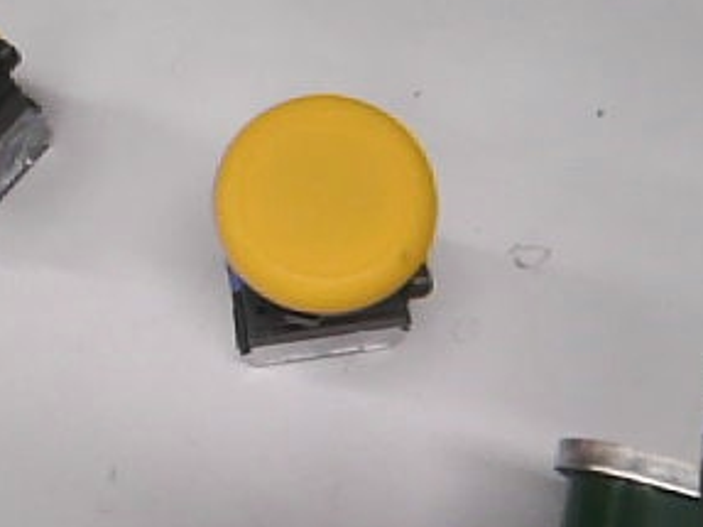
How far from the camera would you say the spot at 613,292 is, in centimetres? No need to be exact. Close to 27 cm.
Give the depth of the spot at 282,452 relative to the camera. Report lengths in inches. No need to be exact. Somewhere near 10 in.
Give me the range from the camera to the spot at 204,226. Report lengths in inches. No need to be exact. Approximately 11 in.
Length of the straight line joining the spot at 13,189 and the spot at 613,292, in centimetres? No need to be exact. 14 cm or so.
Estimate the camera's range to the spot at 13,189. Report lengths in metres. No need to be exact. Around 0.27 m.
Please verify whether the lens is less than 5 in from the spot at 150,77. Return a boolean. false
